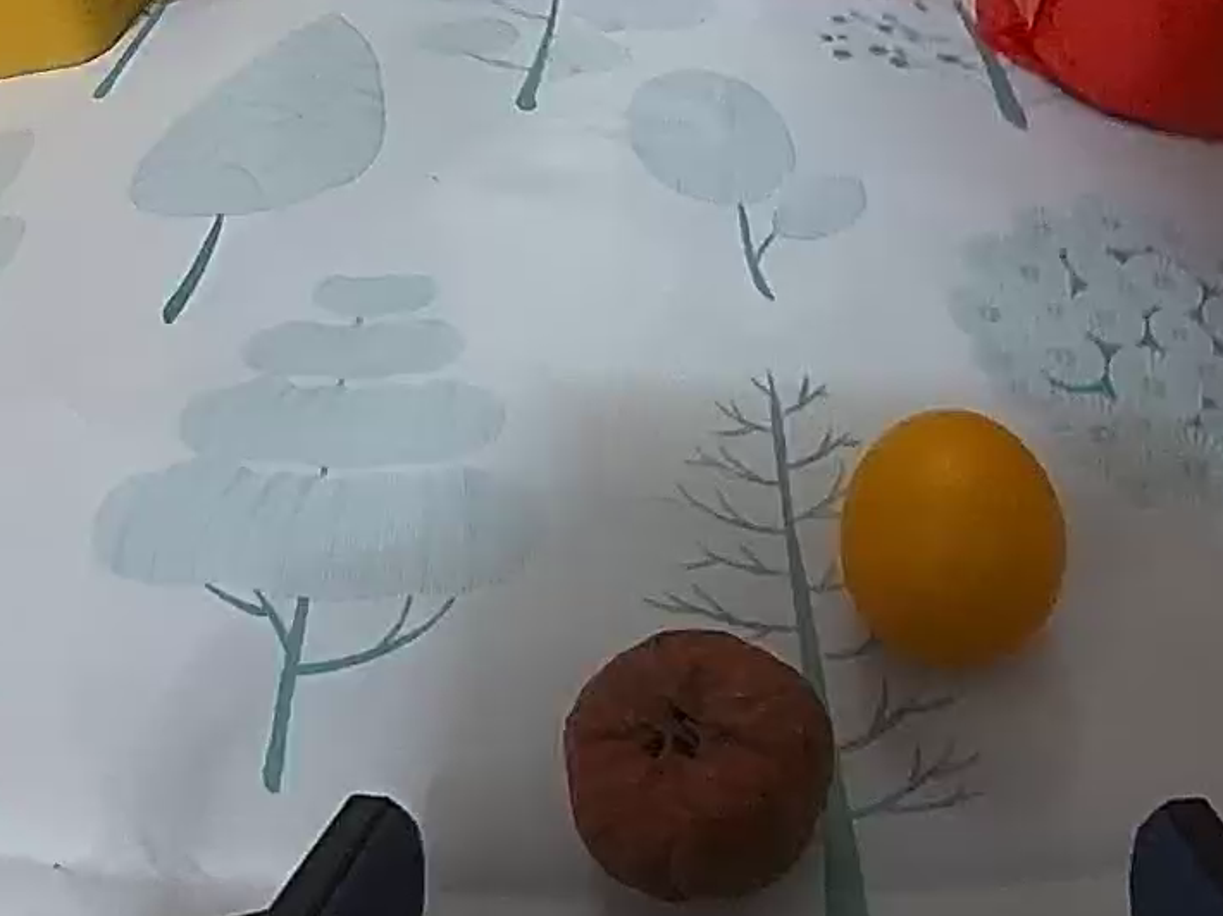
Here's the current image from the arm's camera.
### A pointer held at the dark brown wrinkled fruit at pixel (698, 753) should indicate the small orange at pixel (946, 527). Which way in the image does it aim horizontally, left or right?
Right.

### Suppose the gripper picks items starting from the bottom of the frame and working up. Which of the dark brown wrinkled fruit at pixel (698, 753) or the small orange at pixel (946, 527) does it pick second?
The small orange.

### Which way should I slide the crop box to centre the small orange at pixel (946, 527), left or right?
Right.

